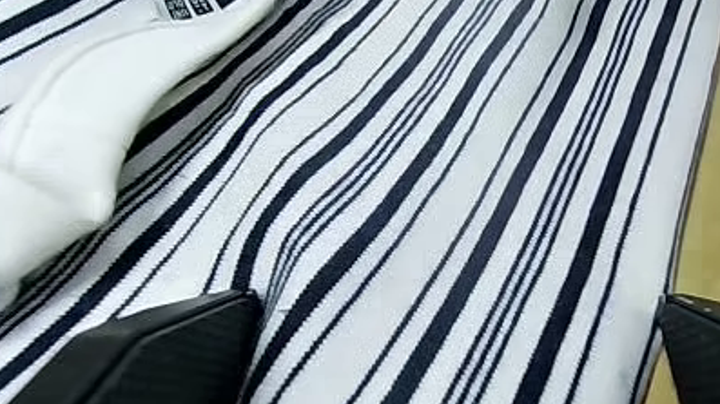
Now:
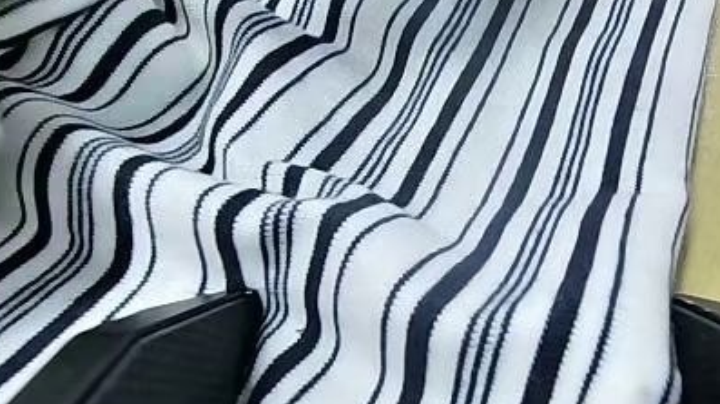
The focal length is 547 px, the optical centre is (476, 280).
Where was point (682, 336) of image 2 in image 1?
on the gripper
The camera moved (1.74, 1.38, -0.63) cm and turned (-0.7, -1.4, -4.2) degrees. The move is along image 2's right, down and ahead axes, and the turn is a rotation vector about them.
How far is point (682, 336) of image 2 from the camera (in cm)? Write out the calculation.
Same point in image 1: it moves with the camera, so can't triangulate
Depth by eye ≈ 8.2 cm
